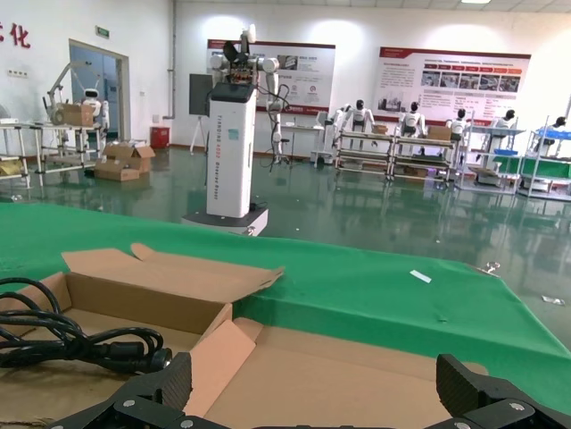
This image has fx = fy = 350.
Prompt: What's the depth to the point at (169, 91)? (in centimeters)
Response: 698.3cm

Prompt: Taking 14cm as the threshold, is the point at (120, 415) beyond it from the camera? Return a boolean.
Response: False

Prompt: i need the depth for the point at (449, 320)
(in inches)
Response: 20.6in

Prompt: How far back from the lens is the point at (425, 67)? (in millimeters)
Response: 6078mm

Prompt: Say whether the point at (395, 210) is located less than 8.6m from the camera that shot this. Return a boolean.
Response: True

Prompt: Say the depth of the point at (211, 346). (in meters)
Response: 0.356m

